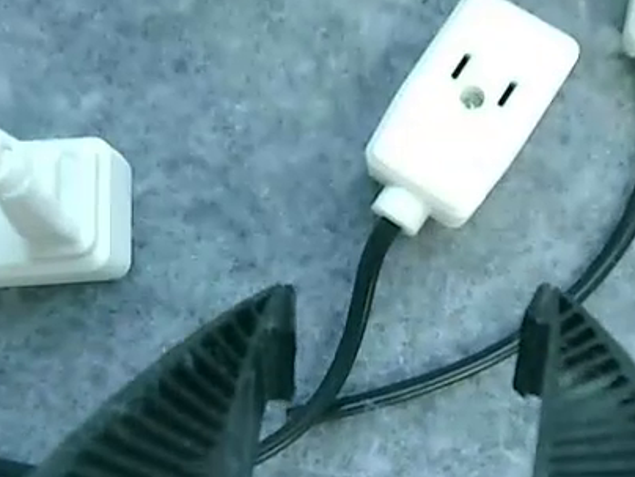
Q1. Check this for me: is the white plug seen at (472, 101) narrower than 20 mm?
A: Yes
B: No
A1. B: No

Q2. which way must the white plug travel sideways to end up centred in the photo?
A: left
B: right
A2. A: left

